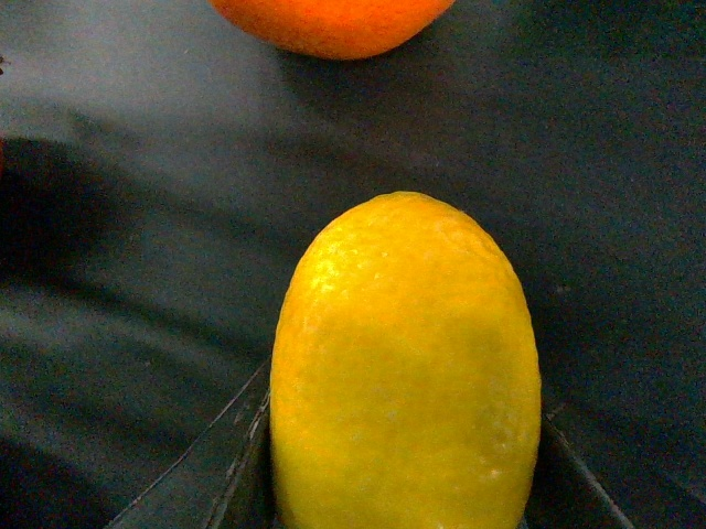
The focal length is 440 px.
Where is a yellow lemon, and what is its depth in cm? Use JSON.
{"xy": [407, 365], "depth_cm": 6.6}
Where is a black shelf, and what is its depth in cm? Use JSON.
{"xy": [134, 165], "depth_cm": 16.5}
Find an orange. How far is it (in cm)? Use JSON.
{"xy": [332, 20], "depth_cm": 11.5}
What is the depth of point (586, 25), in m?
0.159
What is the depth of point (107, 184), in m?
0.165
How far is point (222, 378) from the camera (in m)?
0.140
